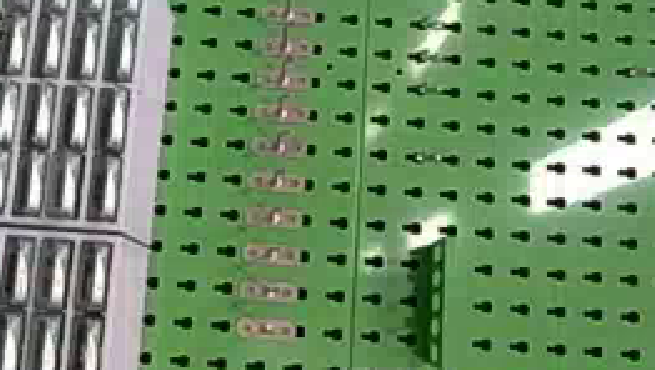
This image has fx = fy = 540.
How far from the surface at (66, 256) is the surface at (308, 18), in m? Roughly is fine.
Answer: 0.48 m.
please estimate depth for the surface at (311, 26)
(in m) Roughly is fine.
Answer: 0.80 m.
Report the depth difference of the surface at (308, 18) with respect to the surface at (66, 256). (in m) Roughly is fine.
Answer: 0.27 m.
If you stretched a string from the surface at (623, 1) straight to the surface at (311, 26), how long would it be, in m? Roughly is fine.
Answer: 0.46 m.
